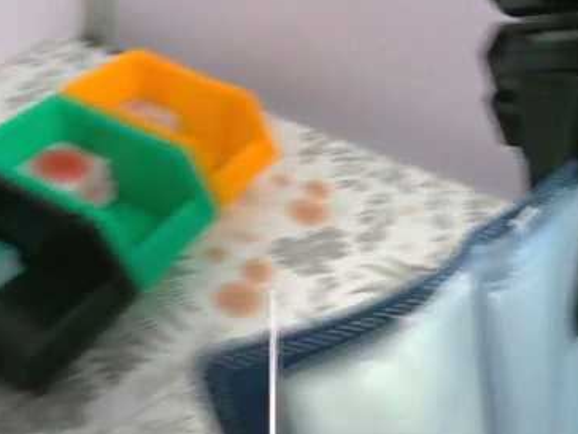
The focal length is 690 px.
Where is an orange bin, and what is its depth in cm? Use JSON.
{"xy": [177, 102], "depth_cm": 70.4}
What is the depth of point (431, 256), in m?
0.661
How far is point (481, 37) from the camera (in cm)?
72.8
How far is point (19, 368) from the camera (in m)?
0.451
